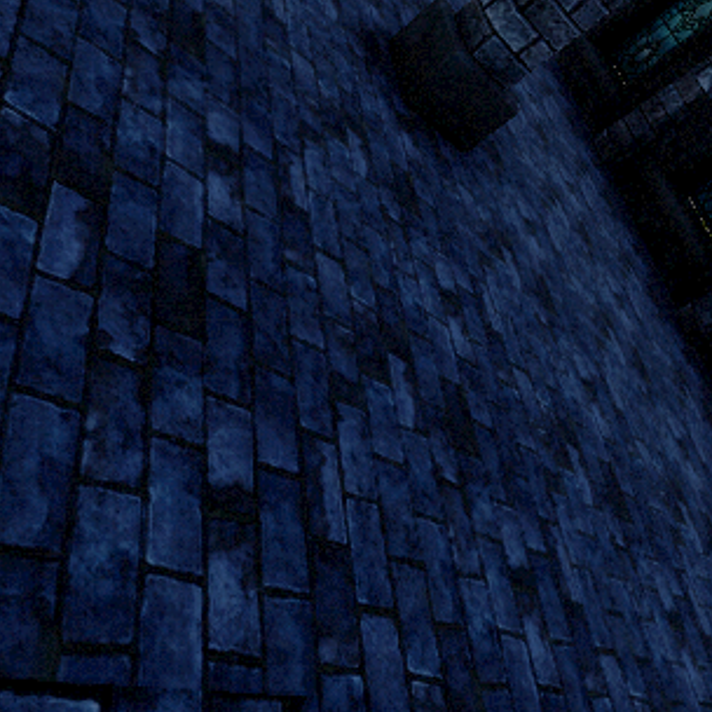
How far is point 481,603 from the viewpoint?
9.27ft

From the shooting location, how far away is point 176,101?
2.92 metres

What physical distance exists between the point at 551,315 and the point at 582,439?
1.04 m

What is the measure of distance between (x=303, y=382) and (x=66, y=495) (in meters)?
1.02

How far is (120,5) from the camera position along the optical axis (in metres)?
2.95

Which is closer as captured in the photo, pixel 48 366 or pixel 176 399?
pixel 48 366

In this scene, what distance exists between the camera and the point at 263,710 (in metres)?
1.93

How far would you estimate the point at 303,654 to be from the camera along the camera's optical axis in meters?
2.09

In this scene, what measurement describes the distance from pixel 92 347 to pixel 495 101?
3.79 meters

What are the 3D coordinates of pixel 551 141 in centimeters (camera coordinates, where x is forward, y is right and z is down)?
(799, 214, -237)

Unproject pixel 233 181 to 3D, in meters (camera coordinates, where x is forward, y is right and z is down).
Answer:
(2.95, -0.48, -0.70)

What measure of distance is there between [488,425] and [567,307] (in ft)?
7.18

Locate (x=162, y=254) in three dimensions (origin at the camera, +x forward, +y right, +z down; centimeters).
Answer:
(244, -62, -34)

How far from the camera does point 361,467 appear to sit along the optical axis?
2.68 metres

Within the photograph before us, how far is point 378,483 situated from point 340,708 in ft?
2.61

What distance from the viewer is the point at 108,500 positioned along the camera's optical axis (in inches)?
73.7

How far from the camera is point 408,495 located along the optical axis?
2.81m

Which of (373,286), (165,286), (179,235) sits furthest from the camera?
(373,286)

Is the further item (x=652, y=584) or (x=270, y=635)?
(x=652, y=584)

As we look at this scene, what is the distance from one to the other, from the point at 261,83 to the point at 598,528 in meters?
2.82

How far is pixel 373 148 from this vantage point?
13.7ft

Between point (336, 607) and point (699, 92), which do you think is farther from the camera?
point (699, 92)

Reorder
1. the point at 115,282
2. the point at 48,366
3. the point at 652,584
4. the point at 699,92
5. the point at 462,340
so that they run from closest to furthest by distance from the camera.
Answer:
the point at 48,366
the point at 115,282
the point at 462,340
the point at 652,584
the point at 699,92
